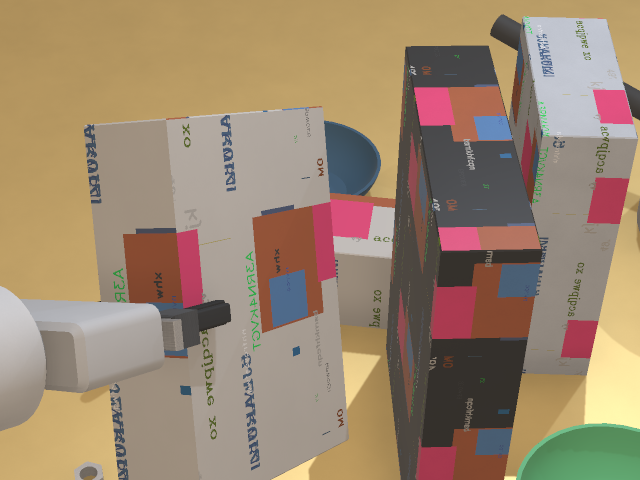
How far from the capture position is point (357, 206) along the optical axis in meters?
0.999

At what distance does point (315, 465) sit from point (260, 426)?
190 mm

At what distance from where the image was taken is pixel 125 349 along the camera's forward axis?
1.958 feet

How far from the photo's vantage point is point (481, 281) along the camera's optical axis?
67.2cm

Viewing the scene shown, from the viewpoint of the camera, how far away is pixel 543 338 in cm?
94.3

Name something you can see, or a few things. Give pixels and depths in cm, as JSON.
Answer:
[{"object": "box", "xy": [458, 269], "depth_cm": 66.5}]

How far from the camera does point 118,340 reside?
593 millimetres

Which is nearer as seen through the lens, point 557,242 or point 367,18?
point 557,242

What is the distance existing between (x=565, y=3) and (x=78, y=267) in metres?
0.646

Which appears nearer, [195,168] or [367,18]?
[195,168]

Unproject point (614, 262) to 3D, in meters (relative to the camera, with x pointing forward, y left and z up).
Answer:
(1.068, -0.249, -0.019)

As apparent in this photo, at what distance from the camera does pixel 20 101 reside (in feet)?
4.061

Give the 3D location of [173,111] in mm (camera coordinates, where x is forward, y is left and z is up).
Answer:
(1228, 143, 125)

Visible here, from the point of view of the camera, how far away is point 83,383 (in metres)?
0.578

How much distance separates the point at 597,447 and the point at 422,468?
0.173 metres

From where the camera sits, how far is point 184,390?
670 mm

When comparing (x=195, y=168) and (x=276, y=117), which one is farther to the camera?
(x=276, y=117)

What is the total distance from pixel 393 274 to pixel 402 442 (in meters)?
0.123
